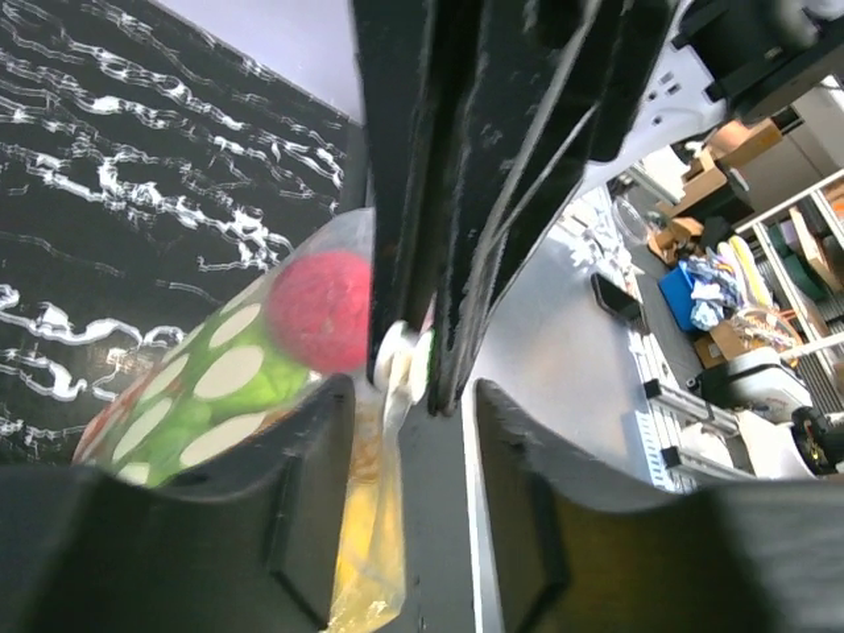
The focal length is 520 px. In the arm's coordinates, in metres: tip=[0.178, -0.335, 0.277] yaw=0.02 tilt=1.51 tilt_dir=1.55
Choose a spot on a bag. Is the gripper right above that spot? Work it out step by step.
Bag: pixel (259, 385)
Spot straight below the gripper: (173, 550)
Error right in the image ≈ -0.034 m, after correcting for the viewing angle (in raw pixels, the point is right of the landing spot)
Error up in the image ≈ 0.008 m
Image right, in the arm's axes = (cos(yaw), sin(yaw)) = (cos(0.02), sin(0.02)) = (1.000, 0.020)
Image up, in the arm's axes = (-sin(yaw), cos(yaw)) = (-0.020, 1.000)
Move = error right * image right + error up * image up = -0.034 * (1.000, 0.020) + 0.008 * (-0.020, 1.000) = (-0.034, 0.007) m
Goal = tip + move = (0.178, -0.335) + (-0.034, 0.007) = (0.144, -0.328) m
Distance to move = sqrt((-0.034)^2 + 0.007^2) = 0.035 m
Lined up (within 0.02 m)? 0.035 >= 0.02, so no
